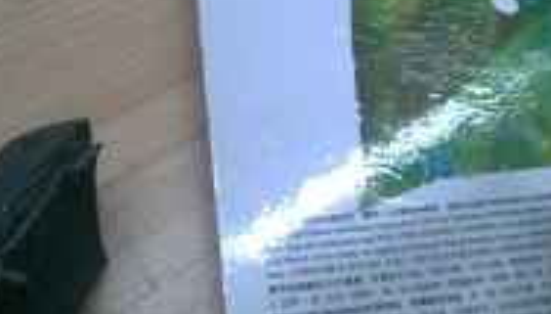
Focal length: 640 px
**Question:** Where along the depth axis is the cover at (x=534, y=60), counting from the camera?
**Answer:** 10.5 cm, roughly.

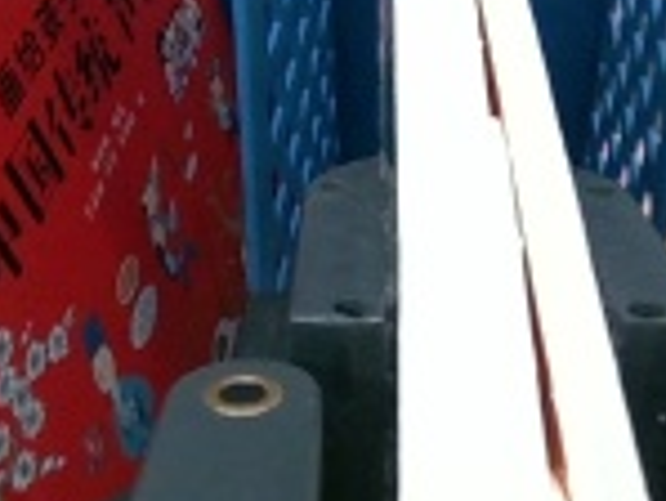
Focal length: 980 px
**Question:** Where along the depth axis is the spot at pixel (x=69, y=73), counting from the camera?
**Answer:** 21.0 cm, roughly.

